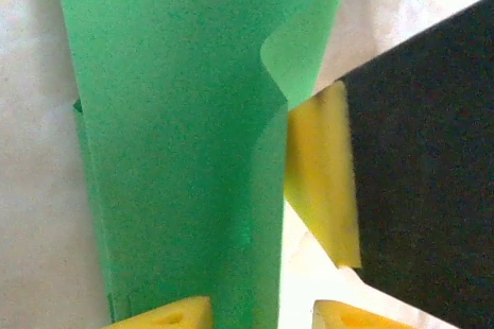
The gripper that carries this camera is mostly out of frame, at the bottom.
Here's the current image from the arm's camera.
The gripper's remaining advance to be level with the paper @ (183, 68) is 3.3 centimetres.
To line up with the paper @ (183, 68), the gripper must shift left.
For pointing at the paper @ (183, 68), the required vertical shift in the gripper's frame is up.
